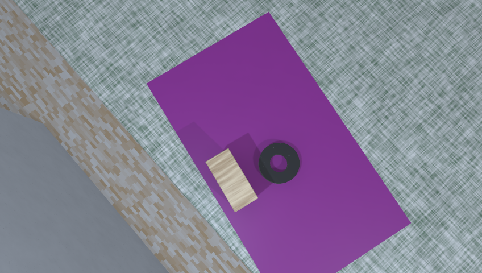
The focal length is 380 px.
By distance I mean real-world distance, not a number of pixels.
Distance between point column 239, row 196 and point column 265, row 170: 0.12 metres
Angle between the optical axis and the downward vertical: 9°
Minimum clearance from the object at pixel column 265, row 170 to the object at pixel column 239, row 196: 0.03 metres
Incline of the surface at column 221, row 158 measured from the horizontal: 0°
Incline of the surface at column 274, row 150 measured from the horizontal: 0°
